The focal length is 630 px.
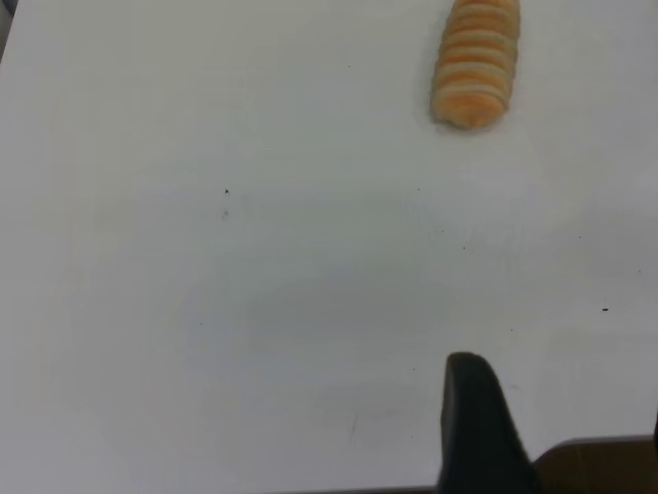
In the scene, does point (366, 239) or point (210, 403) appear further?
point (366, 239)

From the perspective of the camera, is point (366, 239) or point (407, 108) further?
point (407, 108)

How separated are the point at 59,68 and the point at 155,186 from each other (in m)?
0.165

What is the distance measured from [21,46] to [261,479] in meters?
0.454

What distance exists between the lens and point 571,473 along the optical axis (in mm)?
404

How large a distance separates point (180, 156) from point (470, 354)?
28.3cm

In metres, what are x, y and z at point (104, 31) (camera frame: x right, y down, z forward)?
(-0.216, -0.209, 0.594)

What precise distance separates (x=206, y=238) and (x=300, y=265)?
0.078 meters

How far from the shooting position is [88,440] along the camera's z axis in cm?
42.3

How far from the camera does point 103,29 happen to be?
0.596 m

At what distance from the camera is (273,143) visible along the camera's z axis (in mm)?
530

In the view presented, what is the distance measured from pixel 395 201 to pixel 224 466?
0.767ft

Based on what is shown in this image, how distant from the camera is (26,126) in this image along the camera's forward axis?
0.546 meters

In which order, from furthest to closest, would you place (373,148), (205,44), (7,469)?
(205,44) > (373,148) > (7,469)

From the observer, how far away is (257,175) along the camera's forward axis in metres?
0.515

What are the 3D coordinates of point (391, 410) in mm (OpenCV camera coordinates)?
(37, 105, 425)

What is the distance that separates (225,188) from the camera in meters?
0.510

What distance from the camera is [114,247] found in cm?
48.9

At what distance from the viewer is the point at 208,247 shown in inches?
19.15

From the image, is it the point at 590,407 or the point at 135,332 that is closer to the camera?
the point at 590,407

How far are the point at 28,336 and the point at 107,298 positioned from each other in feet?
0.195

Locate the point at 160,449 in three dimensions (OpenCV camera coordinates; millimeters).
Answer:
(-115, 128, 419)

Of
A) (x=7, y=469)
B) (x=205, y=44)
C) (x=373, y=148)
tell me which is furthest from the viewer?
(x=205, y=44)
